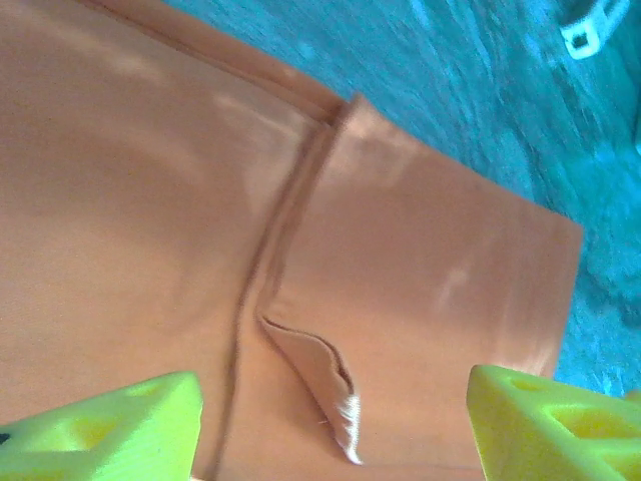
Operator: For pixel 298,430 and pixel 408,180, whose distance to the camera is larger?
Robot: Pixel 408,180.
Operator: Find the distance between pixel 161,169 and the camera.
Robot: About 7.8in.
Operator: Which one is closer up, pixel 317,89 or pixel 123,236?
Robot: Pixel 123,236.
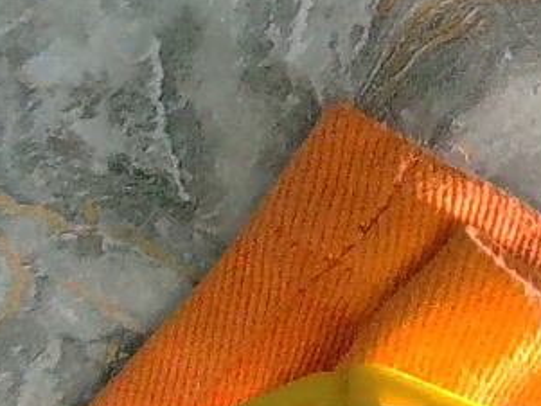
Operator: Find the distance between pixel 87,290 and the camera.
Robot: About 4.2in.
